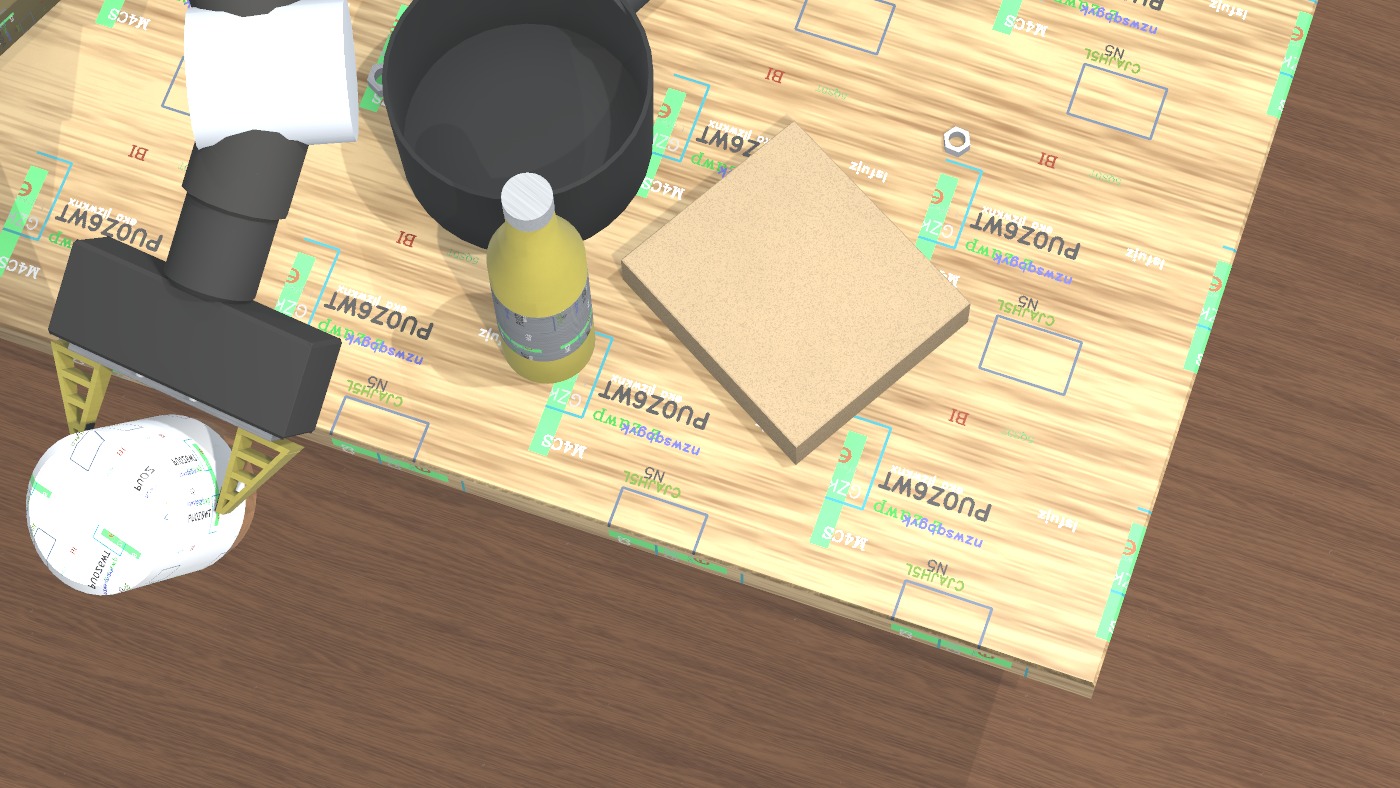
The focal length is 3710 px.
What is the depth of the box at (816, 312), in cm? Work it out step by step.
Physical span: about 17.2 cm
Edge pixels: (704, 192), (887, 388)
Span in the image = sqrt((887 - 704)^2 + (388 - 192)^2) = 268 px
Distance = focal length * physical span / span in the image = 3710 * 17.2 / 268 = 238.1 cm
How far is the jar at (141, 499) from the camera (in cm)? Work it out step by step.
Physical span: about 10.6 cm
Edge pixels: (30, 532), (224, 476)
Span in the image = sqrt((224 - 30)^2 + (532 - 476)^2) = 202 px
Distance = focal length * physical span / span in the image = 3710 * 10.6 / 202 = 194.7 cm
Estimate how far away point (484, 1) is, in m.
2.390
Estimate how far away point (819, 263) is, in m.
2.334
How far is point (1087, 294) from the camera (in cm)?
236.1
